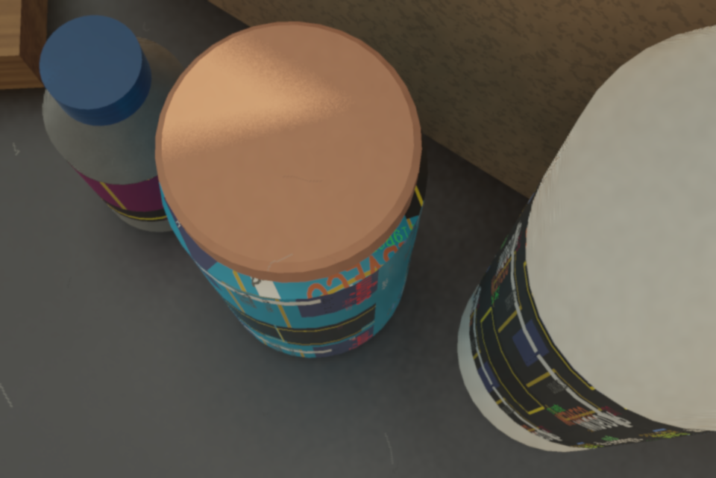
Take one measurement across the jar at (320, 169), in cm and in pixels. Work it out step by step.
Real span ~ 6.8 cm
Edges: (196, 264), (411, 100)
Apparent span = sqrt((411 - 196)**2 + (264 - 100)**2) = 270 px
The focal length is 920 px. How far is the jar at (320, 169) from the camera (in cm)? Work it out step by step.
Depth = focal length * real span / apparent span = 920 * 6.8 / 270 = 23.2 cm
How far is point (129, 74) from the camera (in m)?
0.27
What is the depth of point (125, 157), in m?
0.29
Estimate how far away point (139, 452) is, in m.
0.34
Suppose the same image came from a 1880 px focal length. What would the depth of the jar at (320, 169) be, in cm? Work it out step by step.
Depth = focal length * real span / apparent span = 1880 * 6.8 / 270 = 47.3 cm
